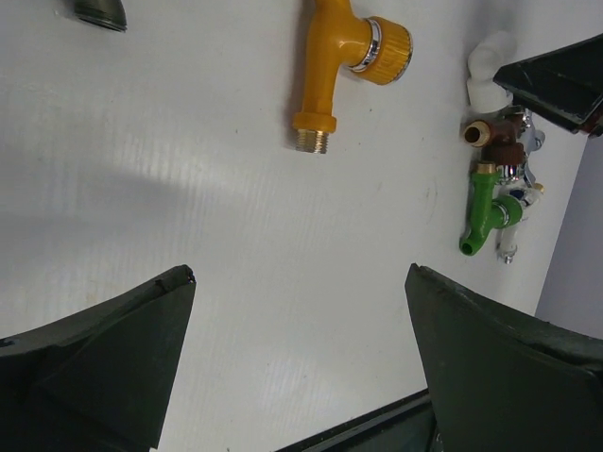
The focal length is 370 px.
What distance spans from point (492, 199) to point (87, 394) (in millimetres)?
457

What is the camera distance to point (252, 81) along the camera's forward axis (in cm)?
21.0

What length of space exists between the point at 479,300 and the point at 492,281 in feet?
1.573

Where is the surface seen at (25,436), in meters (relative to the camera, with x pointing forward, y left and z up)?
(0.063, 0.048, -0.037)

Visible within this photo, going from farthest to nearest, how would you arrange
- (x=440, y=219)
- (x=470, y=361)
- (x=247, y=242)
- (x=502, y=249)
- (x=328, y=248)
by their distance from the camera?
(x=502, y=249)
(x=440, y=219)
(x=328, y=248)
(x=247, y=242)
(x=470, y=361)

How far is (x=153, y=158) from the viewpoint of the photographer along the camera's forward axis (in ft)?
0.603

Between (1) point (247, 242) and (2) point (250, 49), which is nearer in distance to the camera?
(2) point (250, 49)

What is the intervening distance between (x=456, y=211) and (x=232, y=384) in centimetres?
29.2

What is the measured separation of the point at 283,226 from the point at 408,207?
146mm

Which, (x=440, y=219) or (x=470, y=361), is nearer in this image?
(x=470, y=361)

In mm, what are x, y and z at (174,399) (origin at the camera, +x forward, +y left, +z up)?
(223, 77, -106)

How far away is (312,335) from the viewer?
0.293 meters

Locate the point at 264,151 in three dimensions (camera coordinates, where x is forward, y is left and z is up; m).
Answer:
(0.226, 0.023, 0.045)

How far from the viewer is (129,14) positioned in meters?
0.163

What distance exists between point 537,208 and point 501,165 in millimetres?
245

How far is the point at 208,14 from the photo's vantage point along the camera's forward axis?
186 mm

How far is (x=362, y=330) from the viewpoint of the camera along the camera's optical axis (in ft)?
1.108

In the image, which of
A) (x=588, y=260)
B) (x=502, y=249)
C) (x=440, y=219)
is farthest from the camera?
(x=588, y=260)

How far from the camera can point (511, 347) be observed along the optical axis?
0.075 meters

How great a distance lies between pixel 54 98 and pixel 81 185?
3.7cm

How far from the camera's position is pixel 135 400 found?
98 mm

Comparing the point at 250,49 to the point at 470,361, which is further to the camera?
the point at 250,49

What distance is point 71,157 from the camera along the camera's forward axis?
0.529ft
